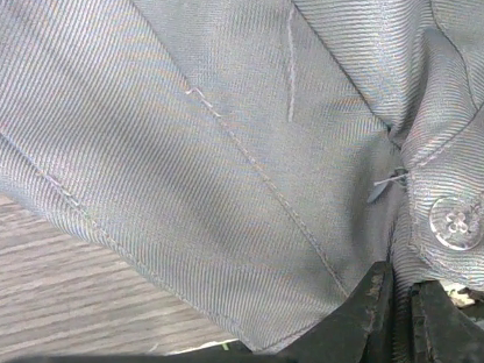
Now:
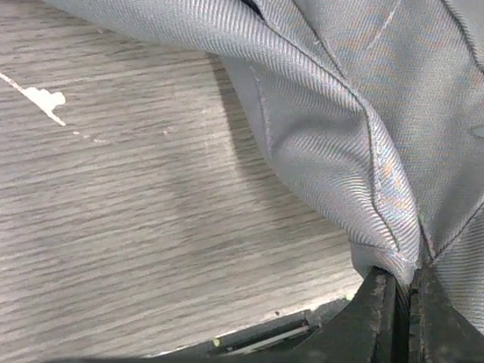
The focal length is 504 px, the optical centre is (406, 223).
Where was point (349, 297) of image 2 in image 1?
hidden
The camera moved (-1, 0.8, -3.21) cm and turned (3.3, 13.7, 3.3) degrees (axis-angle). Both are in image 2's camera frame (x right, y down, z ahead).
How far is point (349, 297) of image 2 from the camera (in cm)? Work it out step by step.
Match in image 1: hidden, so can't triangulate
Depth ≈ 22.4 cm
